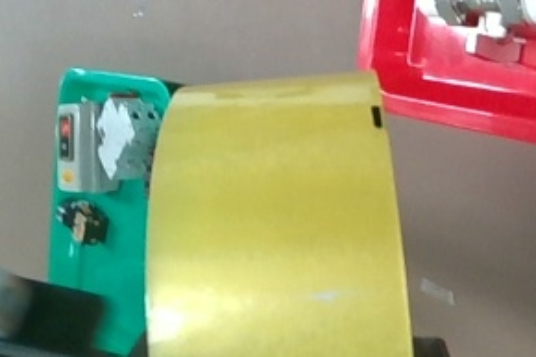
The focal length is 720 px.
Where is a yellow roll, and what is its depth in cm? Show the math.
Position in the image: (281, 304)
Edge pixels: (146, 319), (407, 295)
Apparent size = √((407 − 146)² + (319 − 295)²) = 262 px
Actual size ≈ 5.0 cm
Distance from the camera = focal length × actual size ÷ apparent size = 720 × 5.0 ÷ 262 = 13.7 cm
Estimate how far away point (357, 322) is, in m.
0.133
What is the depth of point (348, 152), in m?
0.148
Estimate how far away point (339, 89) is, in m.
0.164
